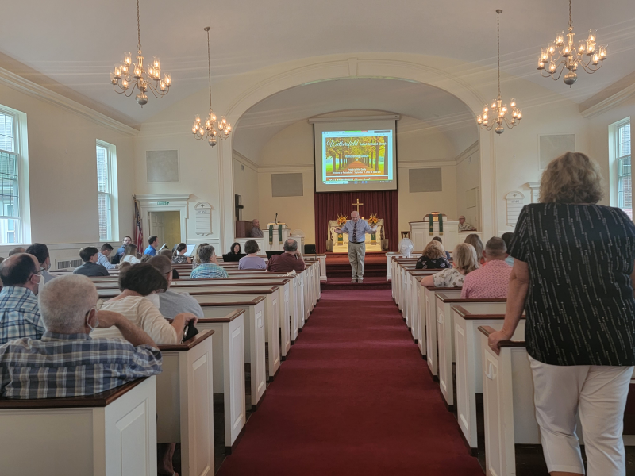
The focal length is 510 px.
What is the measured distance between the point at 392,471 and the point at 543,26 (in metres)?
9.25

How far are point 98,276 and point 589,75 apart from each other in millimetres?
9903

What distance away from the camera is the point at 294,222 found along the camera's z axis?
17641 millimetres

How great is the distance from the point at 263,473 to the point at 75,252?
27.3 ft

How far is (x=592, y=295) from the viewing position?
5.33 feet

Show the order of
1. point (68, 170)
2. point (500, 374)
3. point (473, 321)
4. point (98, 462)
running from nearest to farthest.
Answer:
1. point (98, 462)
2. point (500, 374)
3. point (473, 321)
4. point (68, 170)

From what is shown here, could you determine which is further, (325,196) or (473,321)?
(325,196)

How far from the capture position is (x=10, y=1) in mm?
6859

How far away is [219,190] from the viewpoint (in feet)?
41.1

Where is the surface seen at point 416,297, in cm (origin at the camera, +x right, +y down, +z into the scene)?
(97, 59, 504)

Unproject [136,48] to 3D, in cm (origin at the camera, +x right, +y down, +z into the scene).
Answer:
(-332, -347, 941)

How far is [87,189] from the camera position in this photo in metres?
10.3

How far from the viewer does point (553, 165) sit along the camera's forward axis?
1.77m

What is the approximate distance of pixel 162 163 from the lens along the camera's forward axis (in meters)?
12.6

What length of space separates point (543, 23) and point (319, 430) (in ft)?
29.2

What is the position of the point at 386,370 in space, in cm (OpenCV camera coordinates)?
(57, 111, 429)

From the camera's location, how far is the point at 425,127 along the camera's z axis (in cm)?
1700

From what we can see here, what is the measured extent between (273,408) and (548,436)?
6.87 ft

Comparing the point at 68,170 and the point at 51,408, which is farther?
the point at 68,170

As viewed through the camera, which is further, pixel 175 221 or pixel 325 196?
pixel 325 196

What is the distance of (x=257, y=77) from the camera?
12.4 m

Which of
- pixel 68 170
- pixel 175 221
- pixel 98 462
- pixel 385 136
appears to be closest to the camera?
pixel 98 462

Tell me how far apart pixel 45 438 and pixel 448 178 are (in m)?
16.6
